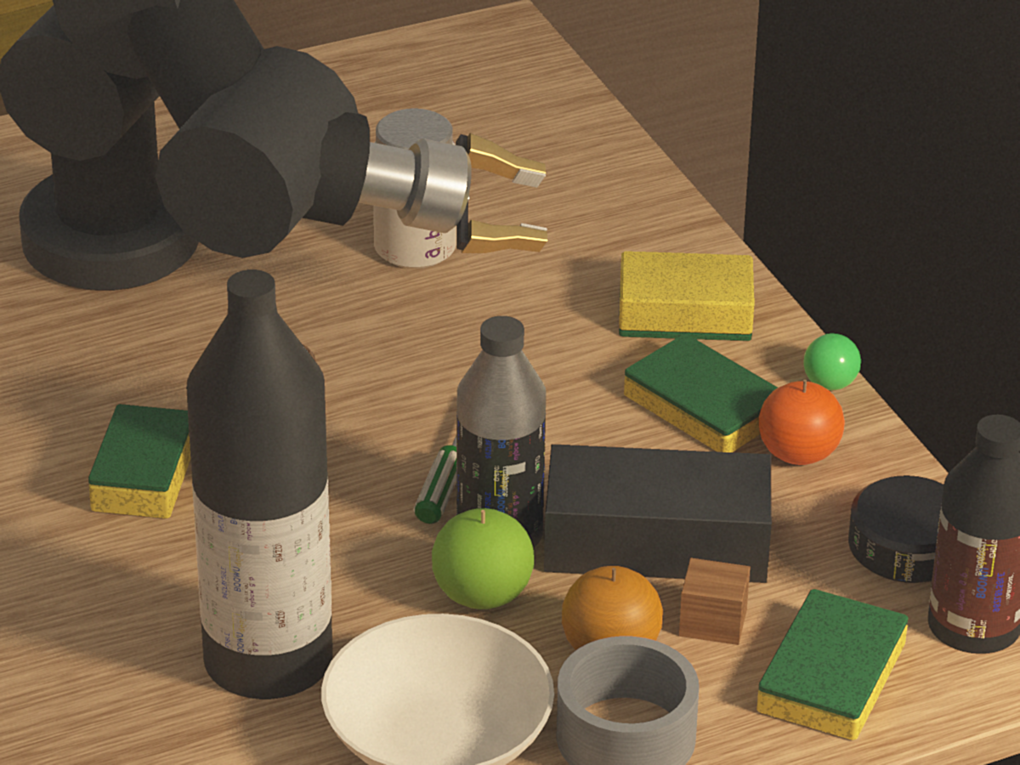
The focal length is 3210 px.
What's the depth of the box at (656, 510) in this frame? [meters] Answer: 2.23 m
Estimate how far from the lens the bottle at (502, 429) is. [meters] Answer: 2.20 m
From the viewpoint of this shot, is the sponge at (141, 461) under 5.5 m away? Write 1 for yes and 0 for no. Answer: 1
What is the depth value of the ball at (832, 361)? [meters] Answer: 2.40 m
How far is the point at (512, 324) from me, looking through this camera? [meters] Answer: 2.19 m
